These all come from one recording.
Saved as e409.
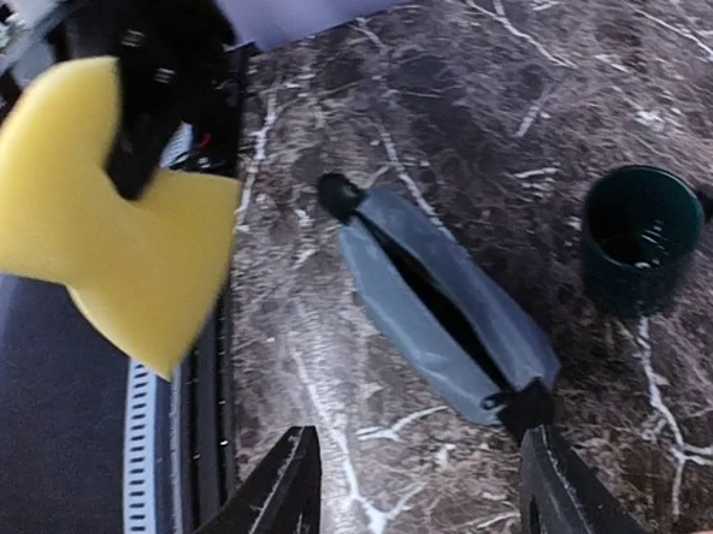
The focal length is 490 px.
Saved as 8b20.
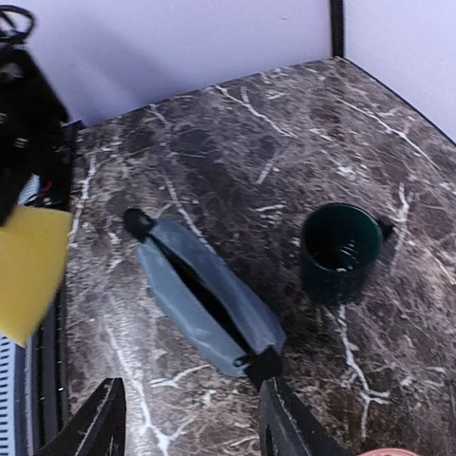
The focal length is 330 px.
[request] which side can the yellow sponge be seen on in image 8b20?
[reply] left
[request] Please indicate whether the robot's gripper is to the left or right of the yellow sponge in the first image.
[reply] right
